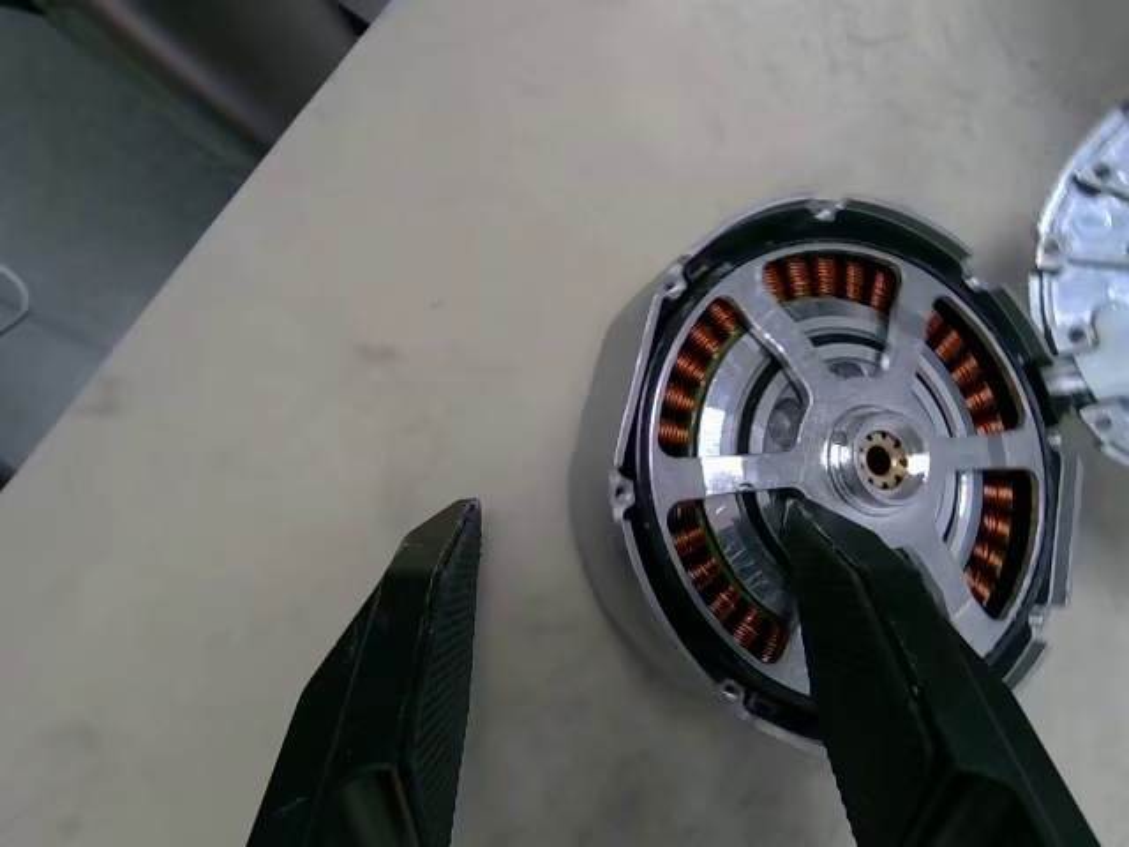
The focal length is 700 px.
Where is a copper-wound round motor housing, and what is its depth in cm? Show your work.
Pixel: (821, 353)
Endpoints: (578, 535), (1038, 400)
Apparent size = sqrt((1038 - 578)^2 + (535 - 400)^2) = 479 px
Real size ≈ 7.4 cm
Depth = focal length * real size / apparent size = 700 * 7.4 / 479 = 10.8 cm
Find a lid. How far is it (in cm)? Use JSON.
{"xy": [1080, 281], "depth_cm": 11.5}
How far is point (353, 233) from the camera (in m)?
0.108
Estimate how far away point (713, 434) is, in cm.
10.1
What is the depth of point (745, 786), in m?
0.105
